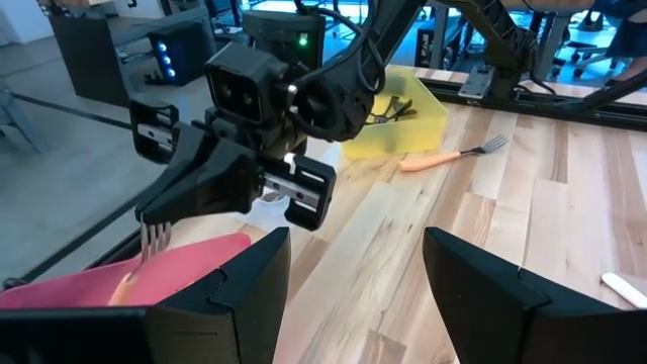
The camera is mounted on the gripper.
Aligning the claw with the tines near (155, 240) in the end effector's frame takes 125 millimeters to the left and 54 millimeters down.
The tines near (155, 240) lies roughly 166 millimeters from the fingertips.
